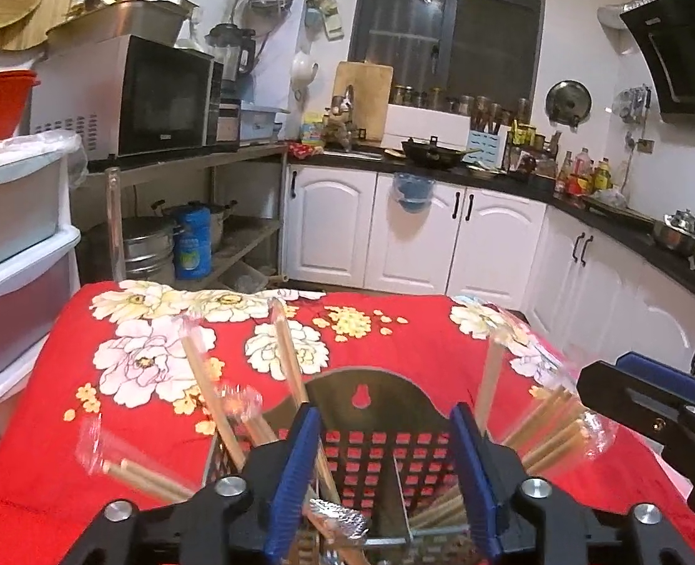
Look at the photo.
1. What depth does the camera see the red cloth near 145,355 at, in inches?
17.2 inches
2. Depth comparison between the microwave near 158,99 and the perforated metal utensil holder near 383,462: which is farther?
the microwave
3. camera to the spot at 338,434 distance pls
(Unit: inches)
9.0 inches
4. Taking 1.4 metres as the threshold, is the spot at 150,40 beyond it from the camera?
nope
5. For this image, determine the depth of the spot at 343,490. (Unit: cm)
25.0 centimetres
